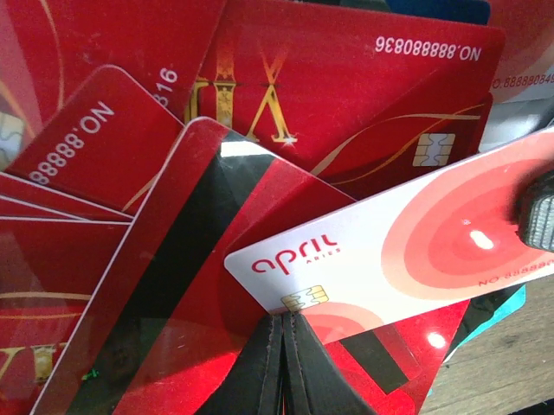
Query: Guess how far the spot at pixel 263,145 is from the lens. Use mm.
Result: 68 millimeters
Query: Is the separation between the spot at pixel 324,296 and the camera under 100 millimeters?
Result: Yep
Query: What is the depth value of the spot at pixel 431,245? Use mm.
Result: 81 millimeters
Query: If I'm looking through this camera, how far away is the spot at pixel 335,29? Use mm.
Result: 64 millimeters
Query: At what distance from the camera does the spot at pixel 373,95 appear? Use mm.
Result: 72 millimeters
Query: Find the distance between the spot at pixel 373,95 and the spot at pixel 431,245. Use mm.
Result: 38 millimeters
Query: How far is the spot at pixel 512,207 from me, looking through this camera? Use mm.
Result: 78 millimeters
